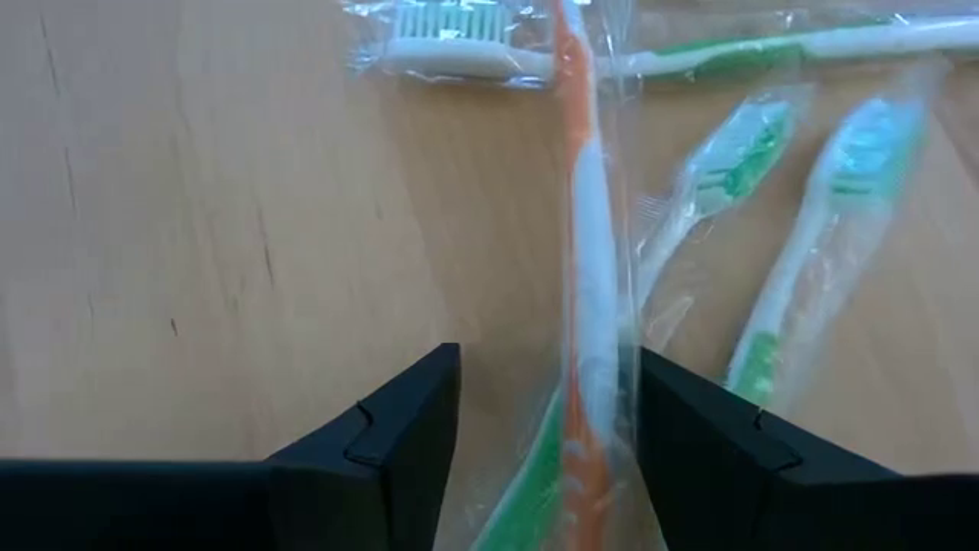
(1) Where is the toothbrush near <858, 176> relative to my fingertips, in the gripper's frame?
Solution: right: 8.0 centimeters, up: 3.8 centimeters, forward: 2.7 centimeters
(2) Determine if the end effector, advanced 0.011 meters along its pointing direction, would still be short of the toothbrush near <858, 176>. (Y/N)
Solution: Y
